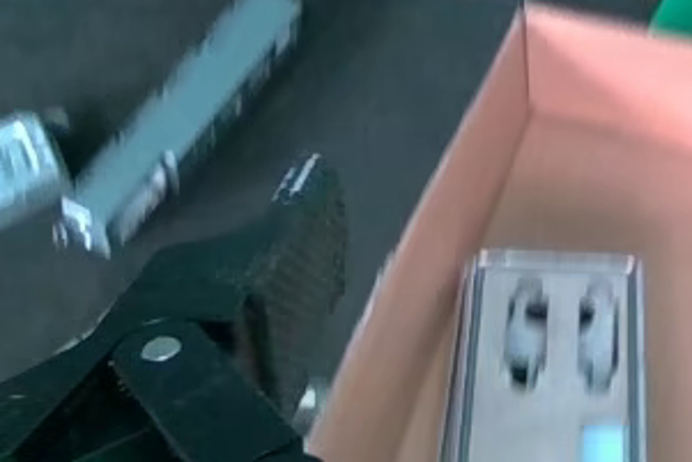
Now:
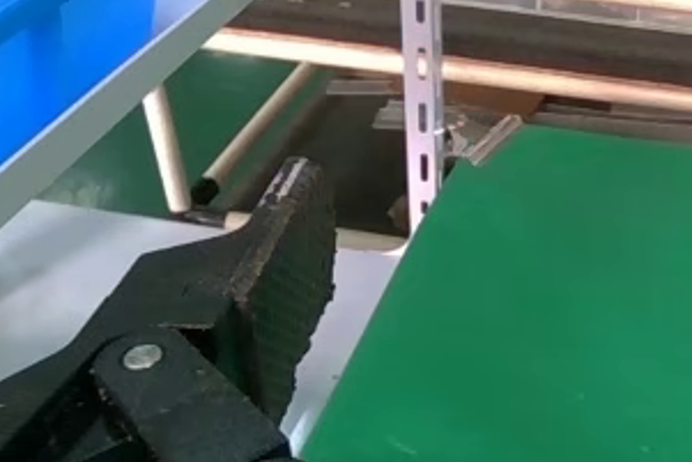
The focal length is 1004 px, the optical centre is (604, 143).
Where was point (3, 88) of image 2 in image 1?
out of view
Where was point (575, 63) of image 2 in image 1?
out of view
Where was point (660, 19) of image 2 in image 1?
out of view
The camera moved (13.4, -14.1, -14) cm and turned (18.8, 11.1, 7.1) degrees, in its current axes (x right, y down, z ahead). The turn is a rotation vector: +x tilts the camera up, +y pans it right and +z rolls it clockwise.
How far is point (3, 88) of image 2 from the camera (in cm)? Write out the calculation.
Match in image 1: out of view, so can't triangulate
Depth ≈ 29.3 cm
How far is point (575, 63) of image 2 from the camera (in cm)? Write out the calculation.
Match in image 1: out of view, so can't triangulate
Depth ≈ 98.7 cm
